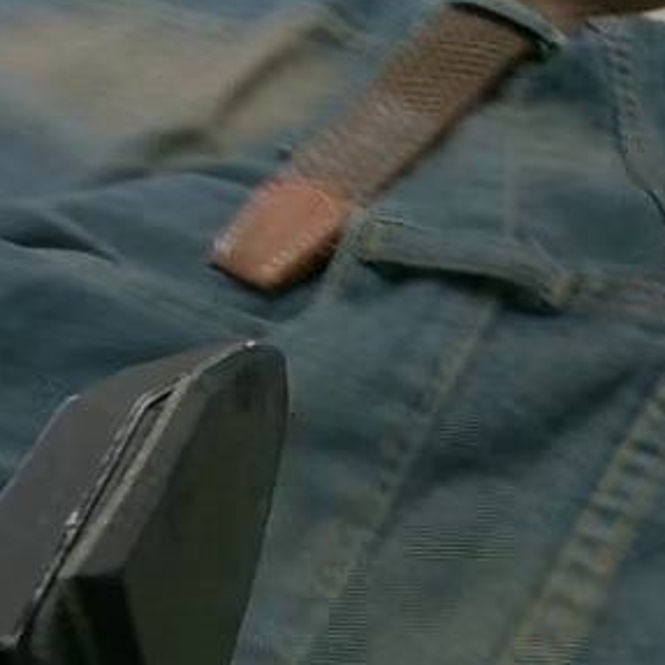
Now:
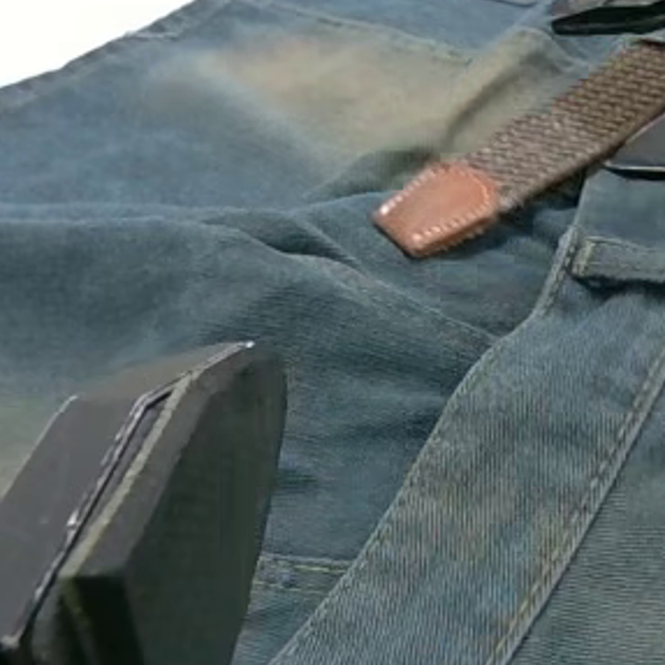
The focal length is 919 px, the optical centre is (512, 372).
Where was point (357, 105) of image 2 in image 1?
[123, 85]
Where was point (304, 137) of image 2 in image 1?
[62, 122]
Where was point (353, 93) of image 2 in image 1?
[118, 73]
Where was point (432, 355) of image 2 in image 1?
hidden
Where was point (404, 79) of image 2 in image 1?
[175, 57]
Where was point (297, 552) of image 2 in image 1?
hidden
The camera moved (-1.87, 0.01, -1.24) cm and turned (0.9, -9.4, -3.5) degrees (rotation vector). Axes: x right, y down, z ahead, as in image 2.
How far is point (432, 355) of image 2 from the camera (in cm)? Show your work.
Same point in image 1: hidden, so can't triangulate
Estimated depth: about 26.4 cm
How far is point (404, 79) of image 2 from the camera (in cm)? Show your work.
Same point in image 1: (175, 57)
Lens distortion: small
With the camera's turn undone = (175, 57) rotated by (-0.9, 9.4, 3.5) degrees = (357, 72)
Shift in x = 357 - 404 = -47 px
Pixels from centre = 357 - 512 = -155 px
Depth = (focal length * move right - pixels from centre * move ahead) / shift = (919 * (-1.87) - (-155) * (-1.24)) / (-47) = (-1718.53 - 192.2) / (-47) = -1910.73 / (-47) = 40.7 cm
